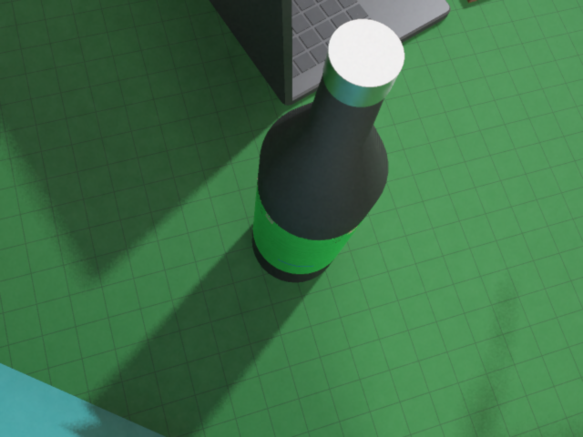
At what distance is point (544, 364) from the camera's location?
0.50 meters

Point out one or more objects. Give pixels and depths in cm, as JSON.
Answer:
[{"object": "bottle", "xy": [326, 157], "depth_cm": 28.7}]

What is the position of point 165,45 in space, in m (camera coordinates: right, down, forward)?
(-0.122, -0.168, 0.558)

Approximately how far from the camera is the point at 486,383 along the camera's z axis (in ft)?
1.62

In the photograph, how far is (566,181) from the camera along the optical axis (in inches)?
21.84

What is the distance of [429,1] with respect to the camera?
1.920 feet

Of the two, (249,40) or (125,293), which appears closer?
(125,293)

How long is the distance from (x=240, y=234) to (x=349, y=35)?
0.30 metres

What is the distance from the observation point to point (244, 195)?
522 mm

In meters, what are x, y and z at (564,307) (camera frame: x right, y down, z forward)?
(0.245, 0.080, 0.519)

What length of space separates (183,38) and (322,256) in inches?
11.14

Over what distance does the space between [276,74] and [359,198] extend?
0.739ft

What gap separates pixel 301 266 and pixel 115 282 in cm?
16.7

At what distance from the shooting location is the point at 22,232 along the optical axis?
49.5 centimetres

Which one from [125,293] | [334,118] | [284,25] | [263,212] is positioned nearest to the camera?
[334,118]

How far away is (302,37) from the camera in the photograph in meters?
0.56

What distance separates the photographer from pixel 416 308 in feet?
1.66

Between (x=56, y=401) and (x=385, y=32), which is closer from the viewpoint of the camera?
(x=385, y=32)
